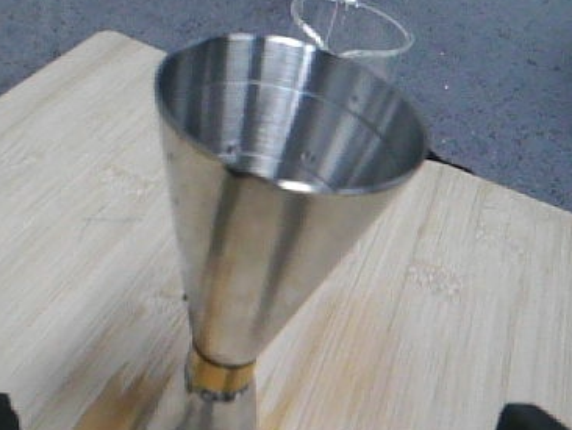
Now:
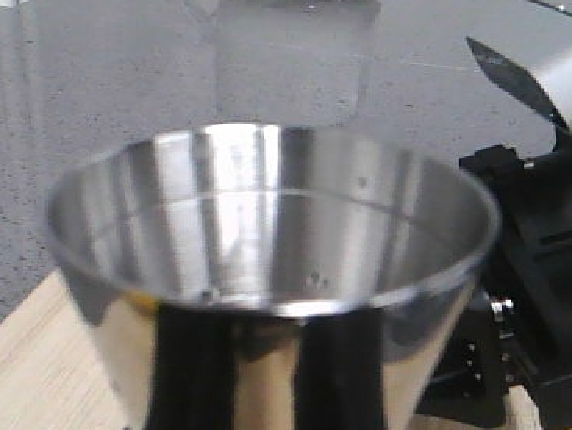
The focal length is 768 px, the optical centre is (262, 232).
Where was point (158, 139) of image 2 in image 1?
moved
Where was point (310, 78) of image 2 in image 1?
out of view
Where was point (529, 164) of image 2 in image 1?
moved
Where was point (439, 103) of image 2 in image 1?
out of view
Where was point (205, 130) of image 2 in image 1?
moved
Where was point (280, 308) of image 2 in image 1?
moved
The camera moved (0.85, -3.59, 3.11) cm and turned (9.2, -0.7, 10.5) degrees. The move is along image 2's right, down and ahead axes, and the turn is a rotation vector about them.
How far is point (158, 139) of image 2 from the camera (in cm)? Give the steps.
Match in image 1: it moved, so can't triangulate
Depth ≈ 9.7 cm
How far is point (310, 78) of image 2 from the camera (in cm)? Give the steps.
Match in image 1: out of view, so can't triangulate
Depth ≈ 68.4 cm
